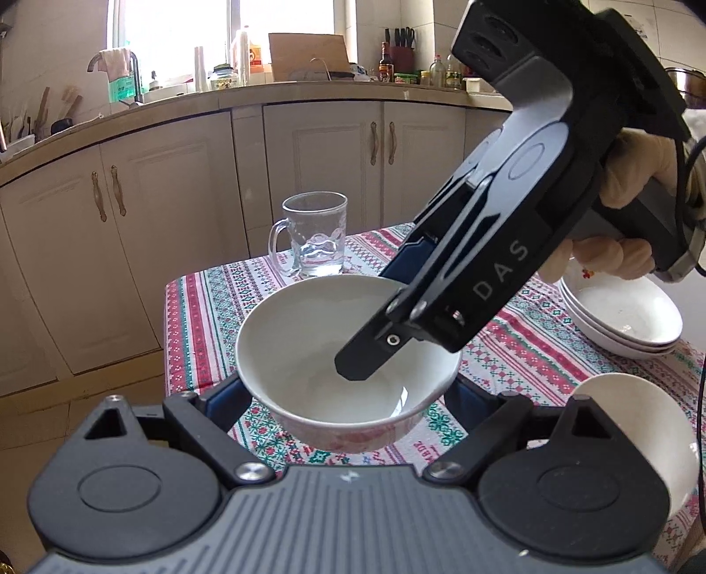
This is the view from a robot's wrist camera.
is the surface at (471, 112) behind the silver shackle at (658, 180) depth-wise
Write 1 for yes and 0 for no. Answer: not in view
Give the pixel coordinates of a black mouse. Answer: not in the image
Tell me the distance between the surface at (410, 74) and the surface at (411, 251). Answer: 145.2 centimeters
Does the gap between the lens and the white bowl at (309, 345) exceed 30 centimeters? Write 1 for yes and 0 for no. Answer: 0
